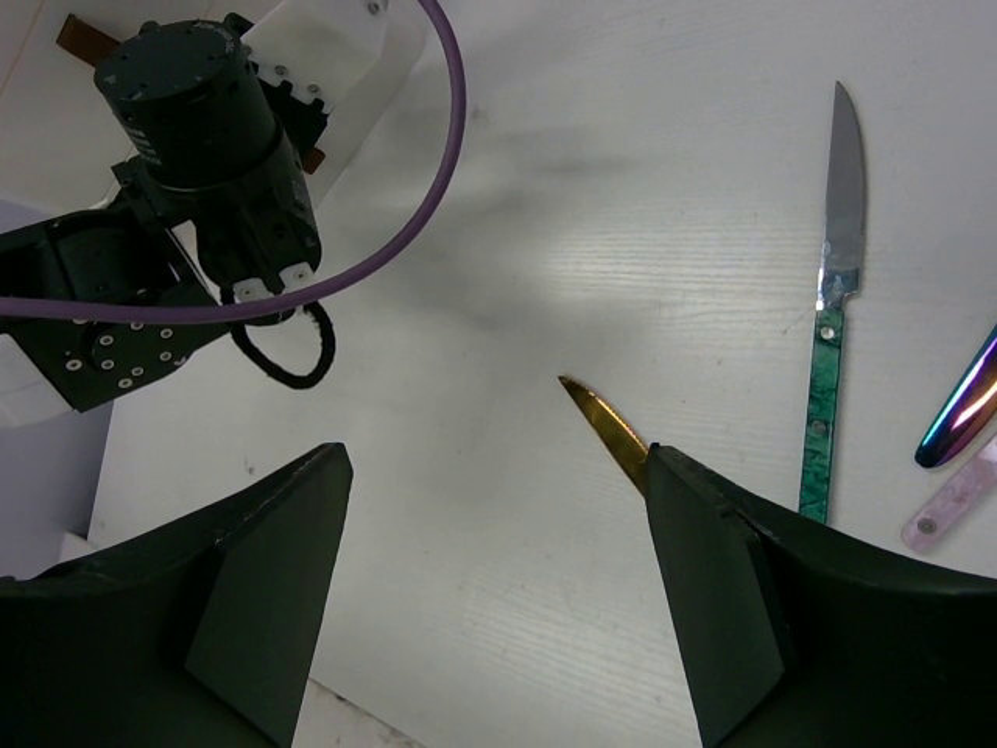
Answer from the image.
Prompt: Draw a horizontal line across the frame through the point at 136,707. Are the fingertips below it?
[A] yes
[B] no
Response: [B]

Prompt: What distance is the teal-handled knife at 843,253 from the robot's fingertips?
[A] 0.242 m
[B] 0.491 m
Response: [A]

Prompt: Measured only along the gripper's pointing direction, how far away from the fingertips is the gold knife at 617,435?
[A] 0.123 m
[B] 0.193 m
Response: [A]

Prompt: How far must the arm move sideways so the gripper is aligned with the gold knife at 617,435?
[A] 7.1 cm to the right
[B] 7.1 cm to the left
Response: [A]

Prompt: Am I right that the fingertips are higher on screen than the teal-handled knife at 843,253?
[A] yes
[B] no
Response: [B]

